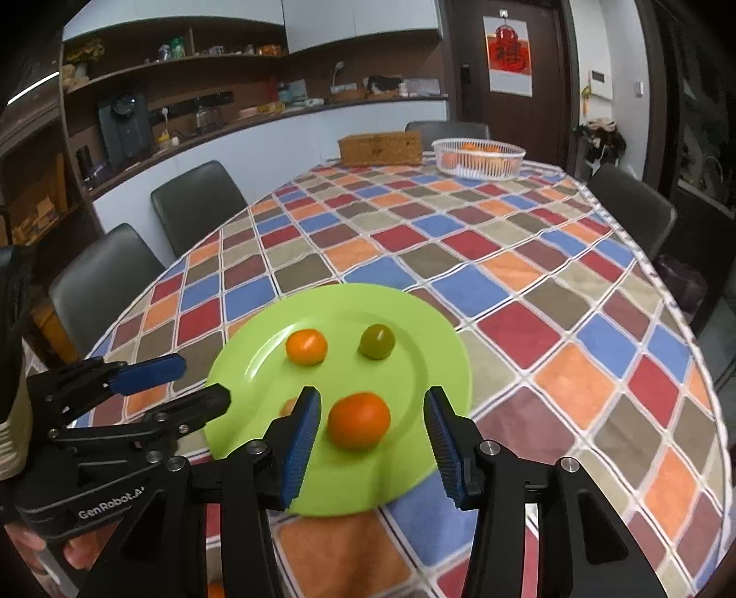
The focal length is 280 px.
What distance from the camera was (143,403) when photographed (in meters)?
0.222

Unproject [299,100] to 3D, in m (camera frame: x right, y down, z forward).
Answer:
(-0.574, -1.700, 1.692)

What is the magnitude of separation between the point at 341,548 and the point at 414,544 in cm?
4.4

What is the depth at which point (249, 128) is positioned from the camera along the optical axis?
108.2 cm

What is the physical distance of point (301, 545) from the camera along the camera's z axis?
5.17 inches

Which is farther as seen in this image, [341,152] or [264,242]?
[341,152]

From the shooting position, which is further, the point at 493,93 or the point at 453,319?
the point at 493,93

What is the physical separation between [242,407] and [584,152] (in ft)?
7.471

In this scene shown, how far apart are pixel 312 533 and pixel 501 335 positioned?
225 millimetres

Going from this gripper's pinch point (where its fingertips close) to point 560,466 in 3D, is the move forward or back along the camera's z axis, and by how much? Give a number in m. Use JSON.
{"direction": "back", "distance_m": 0.074}

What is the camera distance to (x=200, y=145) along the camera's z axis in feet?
2.826

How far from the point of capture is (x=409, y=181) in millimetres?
623

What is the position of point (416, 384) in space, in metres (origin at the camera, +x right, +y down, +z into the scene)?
(0.033, 0.051, 0.209)

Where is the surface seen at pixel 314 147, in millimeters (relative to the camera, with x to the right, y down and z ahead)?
(-390, -1139, 1637)

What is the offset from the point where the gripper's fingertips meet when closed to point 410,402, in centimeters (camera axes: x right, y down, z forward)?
(2.6, 2.6, 7.1)

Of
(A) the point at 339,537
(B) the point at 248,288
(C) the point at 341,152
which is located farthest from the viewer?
(C) the point at 341,152

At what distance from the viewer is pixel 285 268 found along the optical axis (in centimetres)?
37.3

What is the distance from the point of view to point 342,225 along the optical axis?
0.459m

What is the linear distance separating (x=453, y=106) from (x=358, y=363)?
2.024 meters

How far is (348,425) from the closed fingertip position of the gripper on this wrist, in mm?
46

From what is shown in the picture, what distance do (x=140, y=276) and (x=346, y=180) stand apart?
66.6 cm

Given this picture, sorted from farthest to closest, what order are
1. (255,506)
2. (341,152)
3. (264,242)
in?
(341,152)
(264,242)
(255,506)

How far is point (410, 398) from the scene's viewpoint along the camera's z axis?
203 millimetres

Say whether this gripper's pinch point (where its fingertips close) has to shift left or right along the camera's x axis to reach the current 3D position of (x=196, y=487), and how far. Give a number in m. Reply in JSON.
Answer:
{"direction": "left", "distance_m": 0.051}

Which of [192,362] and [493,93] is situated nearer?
[192,362]

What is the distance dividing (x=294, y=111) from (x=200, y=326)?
5.592 ft

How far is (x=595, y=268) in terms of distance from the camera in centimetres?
30.6
